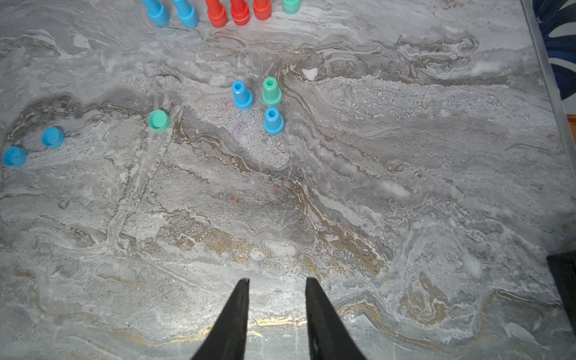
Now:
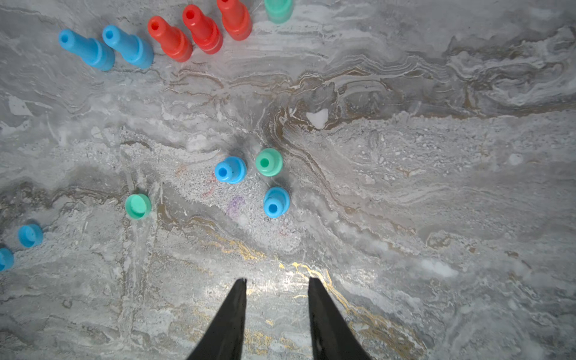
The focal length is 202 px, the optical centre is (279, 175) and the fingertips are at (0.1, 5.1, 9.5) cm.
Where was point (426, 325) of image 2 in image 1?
[386, 237]
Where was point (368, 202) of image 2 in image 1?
[342, 134]
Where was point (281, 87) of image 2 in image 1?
[286, 51]
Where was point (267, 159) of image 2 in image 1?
[271, 89]
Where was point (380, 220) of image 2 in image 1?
[351, 148]
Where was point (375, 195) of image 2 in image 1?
[348, 129]
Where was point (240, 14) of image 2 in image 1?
[266, 0]
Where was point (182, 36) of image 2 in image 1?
[223, 9]
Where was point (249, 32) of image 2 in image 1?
[269, 16]
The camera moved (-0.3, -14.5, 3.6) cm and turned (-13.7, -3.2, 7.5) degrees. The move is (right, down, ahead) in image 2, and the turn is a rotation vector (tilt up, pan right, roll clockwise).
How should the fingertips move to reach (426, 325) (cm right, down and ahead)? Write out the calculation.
Same point in image 1: (386, 237)
Lens distortion: small
Without the rotation = (386, 237) rotated by (13.7, 3.2, -7.5) degrees = (401, 173)
Shift in y = 173 - 325 = -152 px
Pixels from centre = 173 - 175 = -2 px
Depth = (focal length * move down - pixels from centre * move ahead) / shift = (202 * (-14.5) - (-2) * 3.6) / (-152) = (-2929 - (-7.2)) / (-152) = -2921.8 / (-152) = 19.2 cm
Right of the camera: about 14.0 cm
Down from the camera: about 13.2 cm
Offset = (right, down, depth) - fingertips = (14.0, 13.2, 19.2) - (0.1, 5.1, 9.5) = (13.9, 8.1, 9.7) cm
Is that point where the fingertips would close? no
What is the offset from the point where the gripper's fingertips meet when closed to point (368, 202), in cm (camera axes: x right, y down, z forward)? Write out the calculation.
Same point in image 1: (342, 134)
Lens distortion: small
Without the rotation = (342, 134) rotated by (13.7, 3.2, -7.5) degrees = (351, 69)
Shift in y = 69 - 202 = -133 px
Pixels from centre = 69 - 175 = -106 px
Depth = (focal length * move down - pixels from centre * move ahead) / shift = (202 * (-14.5) - (-106) * 3.6) / (-133) = (-2929 - (-381.6)) / (-133) = -2547.4 / (-133) = 19.2 cm
Right of the camera: about 8.5 cm
Down from the camera: about 2.3 cm
Offset = (right, down, depth) - fingertips = (8.5, 2.3, 19.2) - (0.1, 5.1, 9.5) = (8.4, -2.8, 9.7) cm
Is that point where the fingertips would close? no
